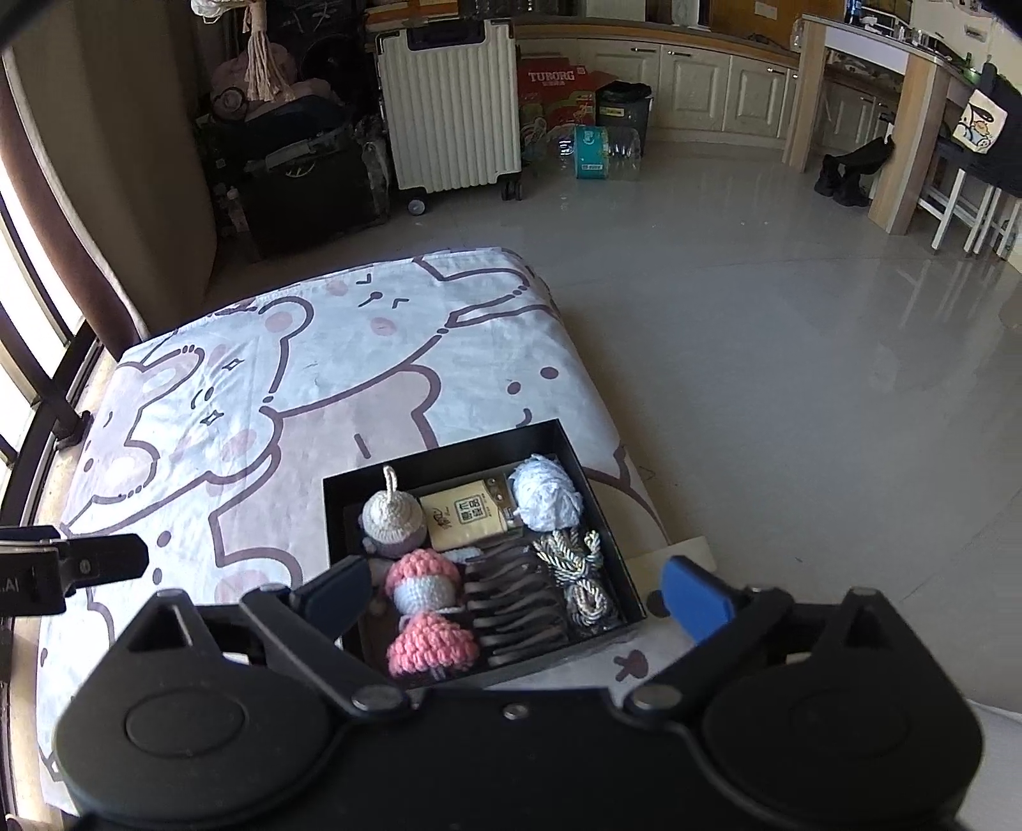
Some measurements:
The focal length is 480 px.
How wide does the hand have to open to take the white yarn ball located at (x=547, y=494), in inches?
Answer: Maybe 1.9 in.
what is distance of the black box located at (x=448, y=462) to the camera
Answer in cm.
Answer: I'd say 38.7 cm.
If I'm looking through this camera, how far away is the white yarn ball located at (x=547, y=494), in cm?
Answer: Around 35.5 cm.
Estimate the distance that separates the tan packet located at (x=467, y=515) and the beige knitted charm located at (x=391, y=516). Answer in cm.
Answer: Estimated: 6.6 cm.
